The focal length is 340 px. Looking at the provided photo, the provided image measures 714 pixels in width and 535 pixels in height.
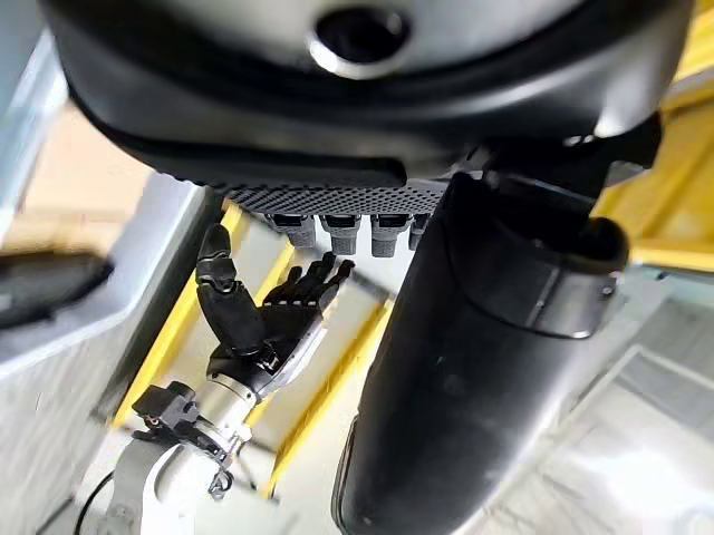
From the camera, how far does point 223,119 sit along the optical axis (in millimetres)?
56

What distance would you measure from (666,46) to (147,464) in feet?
1.226

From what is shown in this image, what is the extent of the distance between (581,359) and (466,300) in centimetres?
2.7

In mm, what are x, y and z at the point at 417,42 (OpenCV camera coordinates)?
(6, -32, 45)

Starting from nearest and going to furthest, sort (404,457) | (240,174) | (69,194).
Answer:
(240,174) < (404,457) < (69,194)

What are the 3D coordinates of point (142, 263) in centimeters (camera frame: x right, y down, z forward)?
(-50.2, -3.7, 73.5)

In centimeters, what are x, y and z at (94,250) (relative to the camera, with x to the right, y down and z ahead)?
(-53.0, -5.8, 64.1)

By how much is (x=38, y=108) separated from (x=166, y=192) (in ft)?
1.293

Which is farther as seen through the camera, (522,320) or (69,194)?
(69,194)

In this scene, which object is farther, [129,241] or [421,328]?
[129,241]

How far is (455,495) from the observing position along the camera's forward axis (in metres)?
0.090

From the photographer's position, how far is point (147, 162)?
0.219 feet

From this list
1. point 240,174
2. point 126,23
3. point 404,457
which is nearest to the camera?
point 126,23

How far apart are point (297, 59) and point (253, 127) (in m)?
0.013

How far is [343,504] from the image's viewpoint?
4.60 inches

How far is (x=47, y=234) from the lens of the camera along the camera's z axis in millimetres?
526

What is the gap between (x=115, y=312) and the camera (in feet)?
2.212

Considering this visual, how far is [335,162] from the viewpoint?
6.2cm

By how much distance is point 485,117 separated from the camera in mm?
51

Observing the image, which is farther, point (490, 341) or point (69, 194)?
point (69, 194)

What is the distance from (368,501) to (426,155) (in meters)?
0.097

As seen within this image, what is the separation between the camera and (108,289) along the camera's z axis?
702 millimetres

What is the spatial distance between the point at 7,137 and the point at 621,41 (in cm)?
50.9
